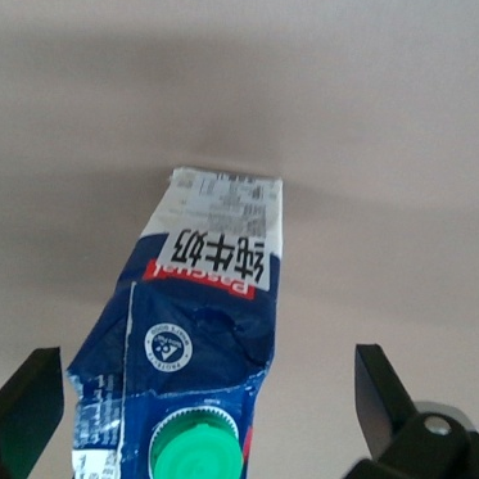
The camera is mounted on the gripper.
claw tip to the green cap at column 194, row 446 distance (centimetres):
3.1
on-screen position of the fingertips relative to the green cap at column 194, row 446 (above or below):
above
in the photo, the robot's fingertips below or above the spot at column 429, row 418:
above
